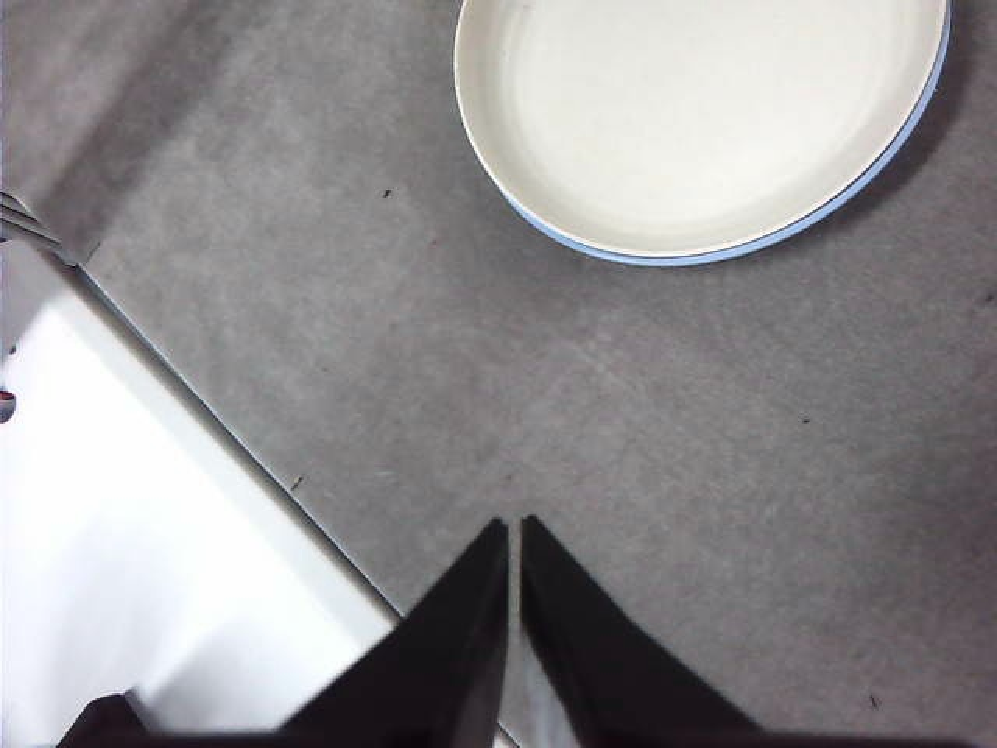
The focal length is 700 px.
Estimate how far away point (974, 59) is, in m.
0.28
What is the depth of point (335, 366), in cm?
36.3
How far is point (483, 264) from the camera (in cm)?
34.6
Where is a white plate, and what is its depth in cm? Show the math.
Pixel: (700, 117)
Edges: (466, 133), (912, 133)
Size in the image = 912 − 466 = 446 px
True size ≈ 18.5 cm
Distance from the camera = focal length × true size ÷ size in the image = 700 × 18.5 ÷ 446 = 29.0 cm
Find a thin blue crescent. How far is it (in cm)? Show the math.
Pixel: (732, 253)
Edges: (466, 133), (912, 133)
Size in the image = 912 − 466 = 446 px
True size ≈ 18.5 cm
Distance from the camera = focal length × true size ÷ size in the image = 700 × 18.5 ÷ 446 = 29.0 cm
